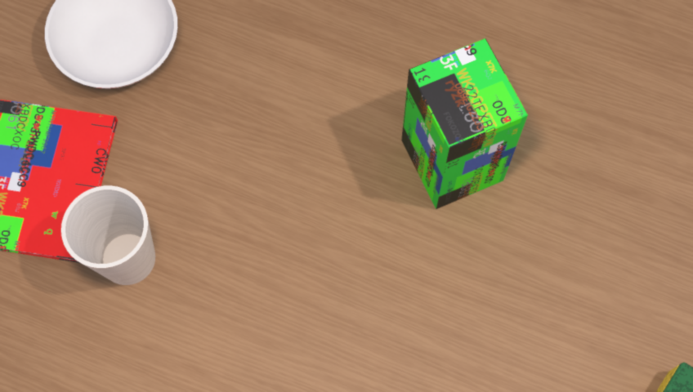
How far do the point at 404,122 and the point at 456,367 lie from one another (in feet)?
0.669

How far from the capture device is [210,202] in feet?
2.928

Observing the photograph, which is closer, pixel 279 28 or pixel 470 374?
pixel 470 374

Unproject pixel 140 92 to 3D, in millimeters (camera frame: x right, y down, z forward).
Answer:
(-181, -91, 928)

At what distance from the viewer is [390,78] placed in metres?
0.930

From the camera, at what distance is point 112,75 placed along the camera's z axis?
36.53 inches

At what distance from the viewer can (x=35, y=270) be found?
34.40 inches

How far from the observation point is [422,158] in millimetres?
860

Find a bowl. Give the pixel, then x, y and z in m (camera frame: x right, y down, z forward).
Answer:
(110, 39), at (-0.211, -0.140, 0.942)

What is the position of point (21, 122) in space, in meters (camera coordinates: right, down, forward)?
(-0.281, -0.063, 0.909)

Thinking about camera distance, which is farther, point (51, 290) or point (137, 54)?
point (137, 54)

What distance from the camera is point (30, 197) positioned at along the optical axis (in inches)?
34.87

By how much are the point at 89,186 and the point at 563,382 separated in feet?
1.389

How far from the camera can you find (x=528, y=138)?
2.985 ft

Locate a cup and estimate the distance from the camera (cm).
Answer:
[109, 234], 86.9 cm

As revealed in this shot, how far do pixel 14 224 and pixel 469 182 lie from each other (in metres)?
0.380

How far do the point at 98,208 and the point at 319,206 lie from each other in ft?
0.603

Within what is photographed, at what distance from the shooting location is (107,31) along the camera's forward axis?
3.099ft
